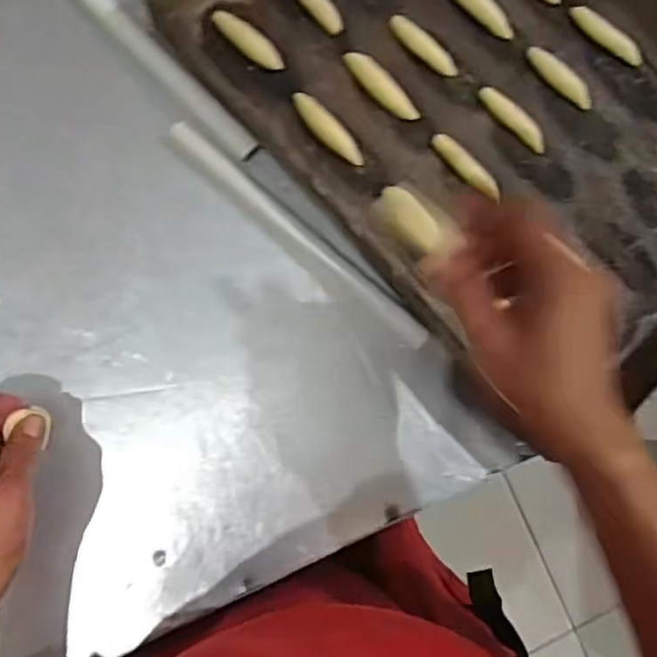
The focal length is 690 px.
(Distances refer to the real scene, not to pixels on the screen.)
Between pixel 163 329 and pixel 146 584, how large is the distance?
19.8 centimetres

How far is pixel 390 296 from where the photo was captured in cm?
57.2

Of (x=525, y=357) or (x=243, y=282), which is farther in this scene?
(x=243, y=282)

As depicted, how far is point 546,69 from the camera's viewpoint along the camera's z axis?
0.614m

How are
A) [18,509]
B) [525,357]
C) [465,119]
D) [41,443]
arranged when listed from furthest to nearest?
1. [465,119]
2. [41,443]
3. [18,509]
4. [525,357]

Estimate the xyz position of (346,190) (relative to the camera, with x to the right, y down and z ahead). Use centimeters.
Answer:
(1.6, -11.9, 59.1)

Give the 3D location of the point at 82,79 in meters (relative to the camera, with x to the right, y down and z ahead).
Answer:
(-0.205, -0.208, 0.566)

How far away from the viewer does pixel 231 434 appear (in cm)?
56.2

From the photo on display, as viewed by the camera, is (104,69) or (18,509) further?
(104,69)

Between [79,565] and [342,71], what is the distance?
45.9 centimetres

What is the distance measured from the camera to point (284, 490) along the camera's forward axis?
563 mm

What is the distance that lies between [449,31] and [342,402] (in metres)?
0.342

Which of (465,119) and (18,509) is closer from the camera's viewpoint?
(18,509)

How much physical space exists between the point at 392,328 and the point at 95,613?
1.046 feet

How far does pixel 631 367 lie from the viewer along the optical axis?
22.11 inches

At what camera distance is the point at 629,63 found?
619mm

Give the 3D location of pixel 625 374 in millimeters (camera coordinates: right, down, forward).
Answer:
(239, 37, 560)

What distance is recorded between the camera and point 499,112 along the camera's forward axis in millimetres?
606

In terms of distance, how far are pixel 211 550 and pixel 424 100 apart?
415 millimetres

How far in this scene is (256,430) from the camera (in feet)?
1.856

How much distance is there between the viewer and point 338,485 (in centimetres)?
56.9

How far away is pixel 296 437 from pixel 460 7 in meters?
0.408

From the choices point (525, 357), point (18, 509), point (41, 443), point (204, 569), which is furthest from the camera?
point (204, 569)
